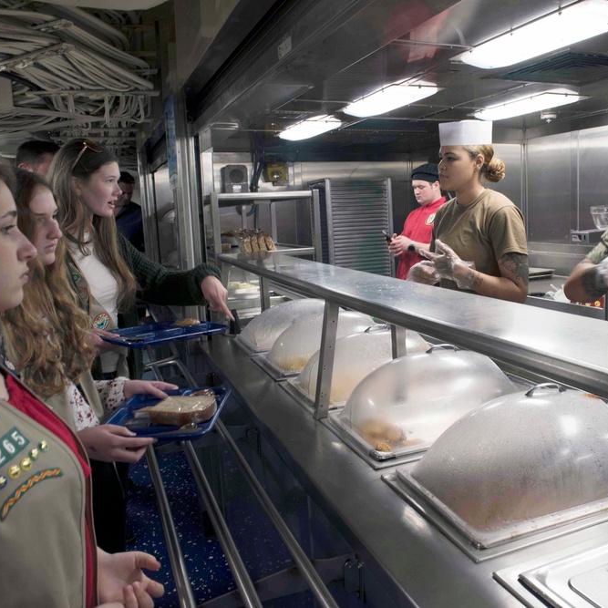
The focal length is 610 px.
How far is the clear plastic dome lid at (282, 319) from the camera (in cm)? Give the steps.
Opposite edges: (251, 350), (323, 300)
Real size ≈ 38.4 cm
Apparent size = √((323 − 251)² + (350 − 300)²) = 88 px
Depth = focal length × real size / apparent size = 610 × 38.4 / 88 = 266.2 cm
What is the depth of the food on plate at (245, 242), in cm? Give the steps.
Opposite edges: (222, 242), (275, 242)
Real size ≈ 36.6 cm
Apparent size = 275 − 222 = 53 px
Depth = focal length × real size / apparent size = 610 × 36.6 / 53 = 421.2 cm
